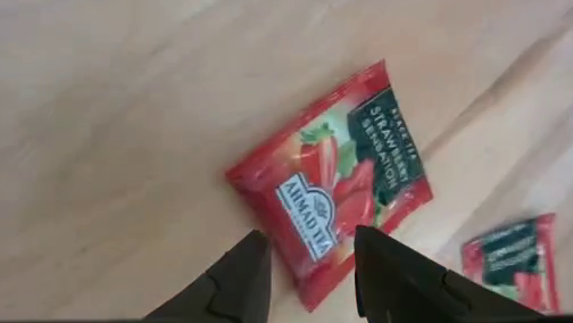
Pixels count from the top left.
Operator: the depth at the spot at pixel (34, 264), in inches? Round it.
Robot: 4 in
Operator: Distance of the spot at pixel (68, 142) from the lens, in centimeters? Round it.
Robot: 10 cm
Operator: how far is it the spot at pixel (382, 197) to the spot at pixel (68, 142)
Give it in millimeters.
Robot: 115 mm
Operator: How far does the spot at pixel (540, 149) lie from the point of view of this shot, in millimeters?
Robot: 207 mm
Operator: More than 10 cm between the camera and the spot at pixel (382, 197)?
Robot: Yep
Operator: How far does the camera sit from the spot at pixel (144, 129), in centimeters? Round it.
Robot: 11 cm
